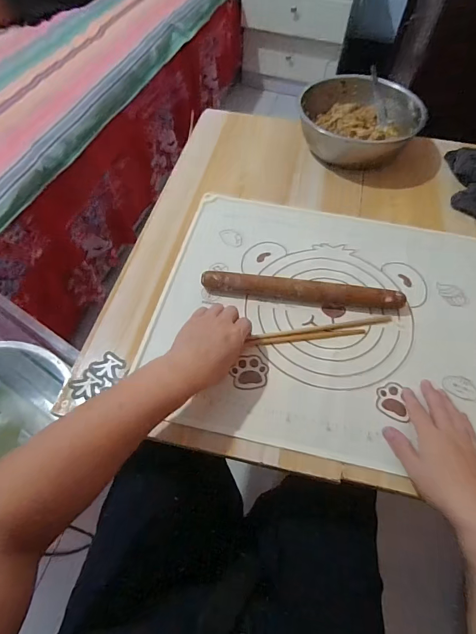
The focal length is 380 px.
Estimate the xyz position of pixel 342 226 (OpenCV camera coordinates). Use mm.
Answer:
(174, -151, 637)

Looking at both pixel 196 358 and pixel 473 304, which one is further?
pixel 473 304

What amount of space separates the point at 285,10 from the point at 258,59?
0.767 feet

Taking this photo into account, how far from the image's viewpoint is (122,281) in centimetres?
57.4

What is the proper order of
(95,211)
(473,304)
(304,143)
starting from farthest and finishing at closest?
1. (95,211)
2. (304,143)
3. (473,304)

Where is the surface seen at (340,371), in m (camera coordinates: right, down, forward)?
(0.132, 0.071, 0.496)

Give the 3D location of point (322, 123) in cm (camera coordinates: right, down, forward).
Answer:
(16.9, -38.7, 76.5)

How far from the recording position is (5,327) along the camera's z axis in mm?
661

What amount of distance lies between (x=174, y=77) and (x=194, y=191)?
2.579ft

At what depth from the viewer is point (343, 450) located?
442 mm

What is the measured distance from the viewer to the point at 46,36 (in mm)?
1089

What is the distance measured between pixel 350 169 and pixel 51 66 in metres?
0.81

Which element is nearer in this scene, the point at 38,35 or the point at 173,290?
the point at 173,290

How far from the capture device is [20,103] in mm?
885

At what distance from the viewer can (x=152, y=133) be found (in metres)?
1.20

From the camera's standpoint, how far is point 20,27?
1.11m

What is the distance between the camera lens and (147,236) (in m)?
0.62

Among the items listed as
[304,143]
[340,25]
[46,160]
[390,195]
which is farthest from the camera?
[340,25]

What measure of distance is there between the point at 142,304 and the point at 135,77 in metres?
0.83

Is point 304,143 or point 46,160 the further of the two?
point 46,160

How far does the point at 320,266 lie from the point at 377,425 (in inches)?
9.84

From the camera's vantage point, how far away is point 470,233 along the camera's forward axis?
25.15 inches

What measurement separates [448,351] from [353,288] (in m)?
0.15
